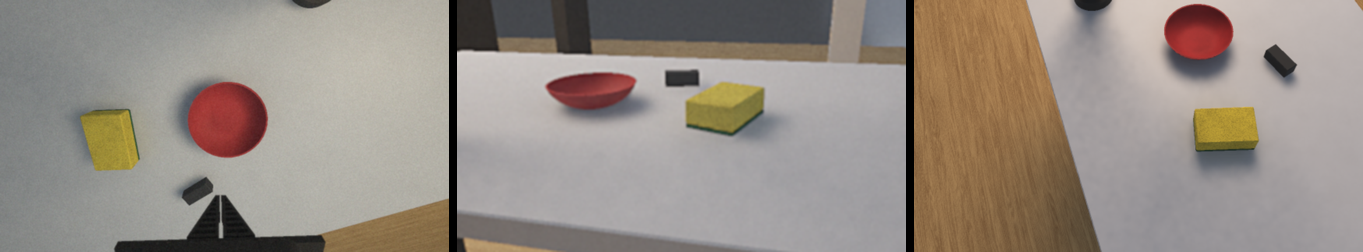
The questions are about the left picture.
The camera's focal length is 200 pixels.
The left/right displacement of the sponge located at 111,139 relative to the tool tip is 18.7 centimeters left.
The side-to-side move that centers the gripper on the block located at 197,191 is 4.4 centimeters left.
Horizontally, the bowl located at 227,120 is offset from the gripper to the right.
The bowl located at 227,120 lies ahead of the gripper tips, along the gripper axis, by 21.7 centimeters.
